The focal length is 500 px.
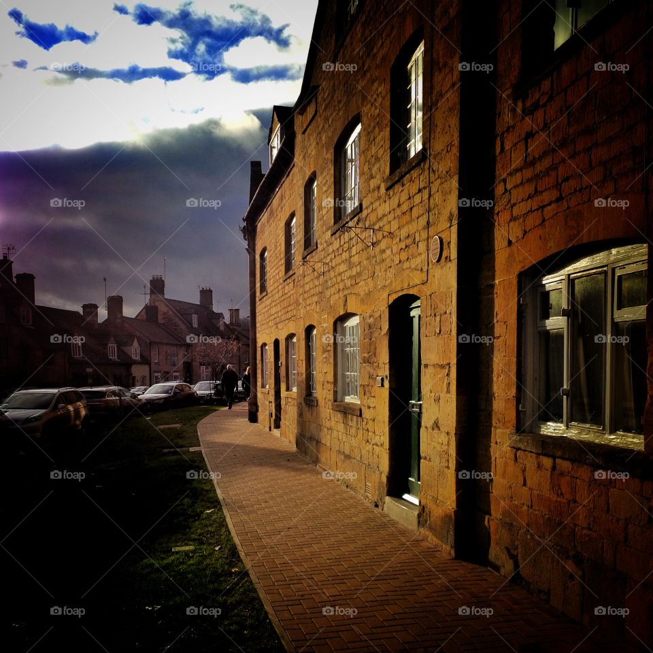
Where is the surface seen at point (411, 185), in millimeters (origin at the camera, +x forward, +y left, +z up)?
(6602, -1108, 1846)

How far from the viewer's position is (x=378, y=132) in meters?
7.72

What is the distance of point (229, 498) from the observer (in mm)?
7914

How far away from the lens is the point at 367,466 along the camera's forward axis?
25.9ft

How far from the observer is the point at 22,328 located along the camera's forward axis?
125ft

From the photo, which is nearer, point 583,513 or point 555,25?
point 583,513

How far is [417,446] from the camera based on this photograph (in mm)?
6859

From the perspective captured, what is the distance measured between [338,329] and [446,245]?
429 centimetres

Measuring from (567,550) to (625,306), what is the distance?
80.1 inches

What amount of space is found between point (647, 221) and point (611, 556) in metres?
2.44

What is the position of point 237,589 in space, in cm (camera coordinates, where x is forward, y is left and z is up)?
(462, 82, -241)

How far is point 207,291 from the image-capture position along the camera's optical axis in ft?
217

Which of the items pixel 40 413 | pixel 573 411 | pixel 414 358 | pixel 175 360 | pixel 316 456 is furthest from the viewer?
pixel 175 360

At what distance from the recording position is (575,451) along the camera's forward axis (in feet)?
13.3

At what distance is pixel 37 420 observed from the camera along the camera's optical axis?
13.6 metres

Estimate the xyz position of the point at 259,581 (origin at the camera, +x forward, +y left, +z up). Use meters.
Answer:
(4.77, 0.63, -2.41)

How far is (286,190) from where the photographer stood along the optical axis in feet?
47.1

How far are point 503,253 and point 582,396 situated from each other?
1.58m

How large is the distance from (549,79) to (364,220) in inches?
159

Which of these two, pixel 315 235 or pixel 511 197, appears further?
pixel 315 235

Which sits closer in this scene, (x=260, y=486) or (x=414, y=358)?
(x=414, y=358)

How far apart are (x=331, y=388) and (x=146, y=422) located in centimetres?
1417

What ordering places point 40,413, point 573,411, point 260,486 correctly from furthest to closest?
point 40,413 → point 260,486 → point 573,411
